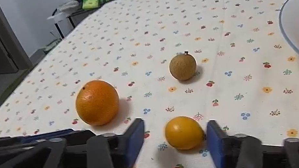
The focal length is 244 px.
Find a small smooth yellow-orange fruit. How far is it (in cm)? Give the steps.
Position in the image: (184, 133)
Endpoints: (184, 116), (184, 150)
Apparent span = 150 - 116 = 34 px
Actual span ~ 2.4 cm
Distance = focal length * actual span / apparent span = 244 * 2.4 / 34 = 17.2 cm
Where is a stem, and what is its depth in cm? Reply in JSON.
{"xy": [187, 52], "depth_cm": 23.0}
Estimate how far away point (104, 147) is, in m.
0.085
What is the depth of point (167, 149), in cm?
17.2
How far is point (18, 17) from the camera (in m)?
2.264
